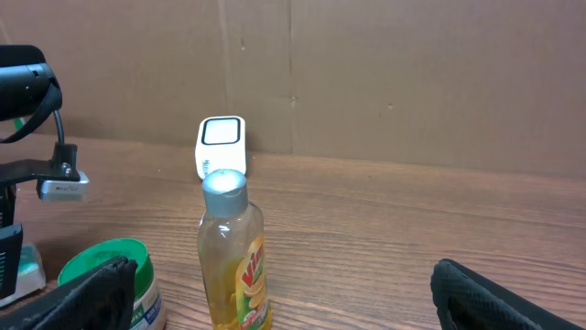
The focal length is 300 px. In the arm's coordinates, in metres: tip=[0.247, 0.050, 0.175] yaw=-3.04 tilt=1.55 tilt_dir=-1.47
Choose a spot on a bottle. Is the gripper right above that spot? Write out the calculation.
Bottle: pixel (231, 237)
Where the gripper would land: below the image
Error right in the image ≈ -0.044 m
Error up in the image ≈ 0.097 m
Image right, in the arm's axes = (cos(yaw), sin(yaw)) = (cos(-3.04), sin(-3.04)) = (-0.995, -0.101)
Image up, in the arm's axes = (-sin(yaw), cos(yaw)) = (0.101, -0.995)
Move = error right · image right + error up · image up = -0.044 · (-0.995, -0.101) + 0.097 · (0.101, -0.995) = (0.054, -0.092) m
Target = tip + move = (0.247, 0.050) + (0.054, -0.092) = (0.301, -0.042) m
Length of the move = √(0.054² + (-0.092)²) = 0.107 m
Lined up (within 0.02 m)? 0.107 ≥ 0.02, so no
